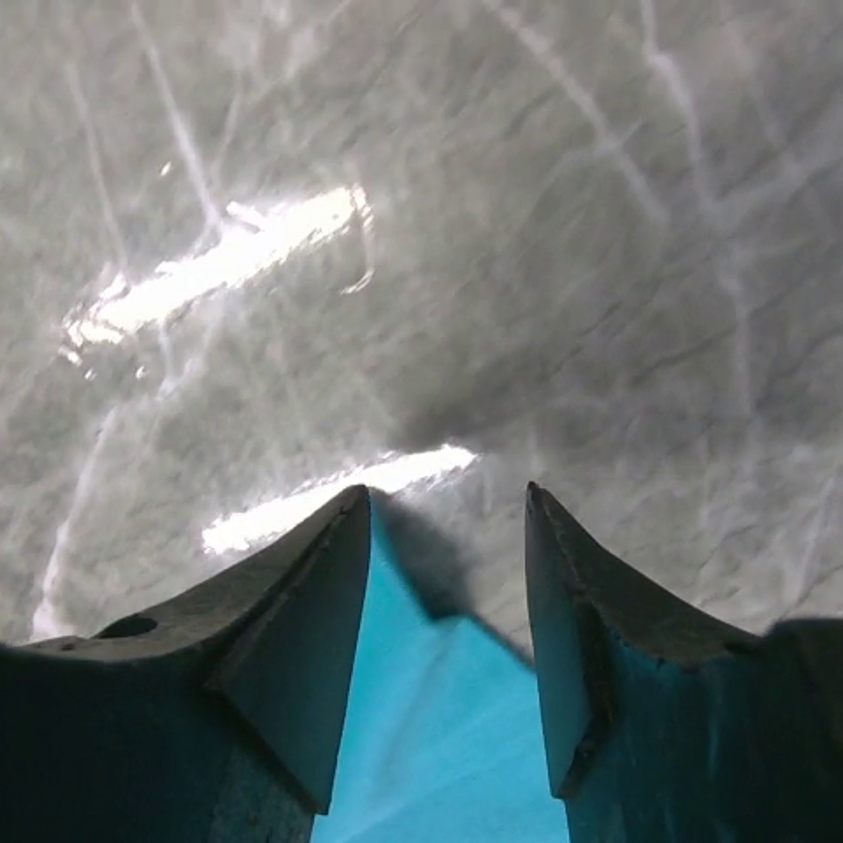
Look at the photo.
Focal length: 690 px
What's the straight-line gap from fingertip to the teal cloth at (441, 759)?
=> 10.0cm.
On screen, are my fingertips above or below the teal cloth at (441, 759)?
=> Above.
